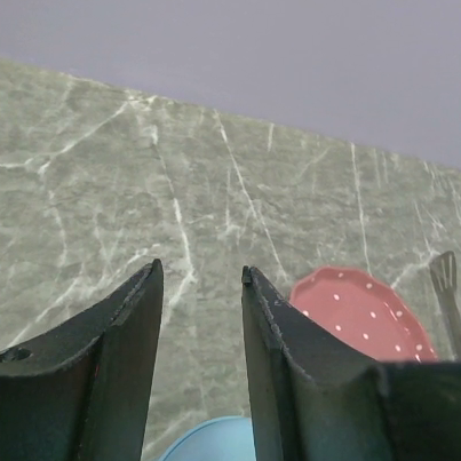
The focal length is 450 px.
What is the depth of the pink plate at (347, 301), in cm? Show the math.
Real span ~ 17.3 cm
Edge pixels: (306, 278), (436, 356)
Span in the image = sqrt((436 - 306)**2 + (356 - 278)**2) = 152 px
Depth = focal length * real span / span in the image = 450 * 17.3 / 152 = 51.2 cm
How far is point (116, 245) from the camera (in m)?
0.434
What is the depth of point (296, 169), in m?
0.618
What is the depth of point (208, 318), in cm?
43.1
